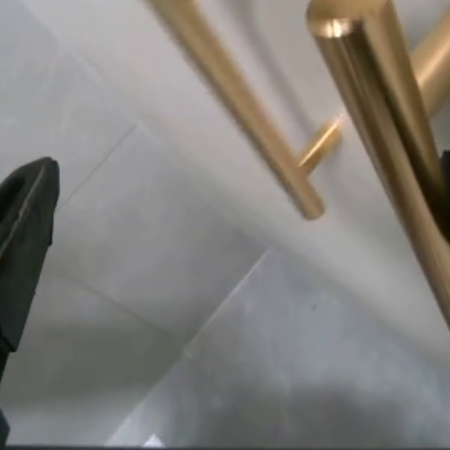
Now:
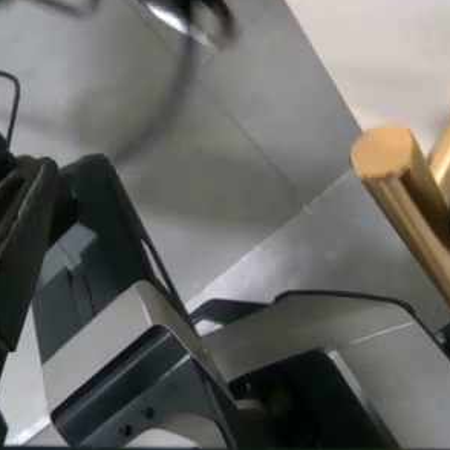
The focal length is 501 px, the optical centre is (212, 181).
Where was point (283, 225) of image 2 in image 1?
[163, 376]
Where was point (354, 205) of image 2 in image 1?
[232, 342]
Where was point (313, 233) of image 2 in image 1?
[195, 379]
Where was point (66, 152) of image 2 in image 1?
out of view
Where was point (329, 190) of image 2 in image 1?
[205, 328]
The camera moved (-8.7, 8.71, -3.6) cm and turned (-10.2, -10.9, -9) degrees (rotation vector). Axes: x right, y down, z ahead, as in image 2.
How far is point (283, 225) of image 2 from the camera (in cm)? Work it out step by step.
In image 1: (163, 376)
Lens distortion: small
With the camera's turn undone = (163, 376) rotated by (10.2, 10.9, 9) degrees = (237, 276)
Parallax in y = 276 - 225 = 51 px
Pixels from centre = 276 - 181 = 95 px
Depth = (focal length * move down - pixels from centre * move ahead) / parallax = (501 * 8.71 - 95 * (-3.6)) / 51 = (4363.71 - (-342)) / 51 = 4705.71 / 51 = 92.3 cm
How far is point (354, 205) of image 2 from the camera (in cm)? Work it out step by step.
In image 1: (232, 342)
Lens distortion: small
With the camera's turn undone = (232, 342) rotated by (10.2, 10.9, 9) degrees = (308, 259)
Parallax in y = 259 - 205 = 54 px
Pixels from centre = 259 - 181 = 78 px
Depth = (focal length * move down - pixels from centre * move ahead) / parallax = (501 * 8.71 - 78 * (-3.6)) / 54 = (4363.71 - (-280.8)) / 54 = 4644.51 / 54 = 86.0 cm
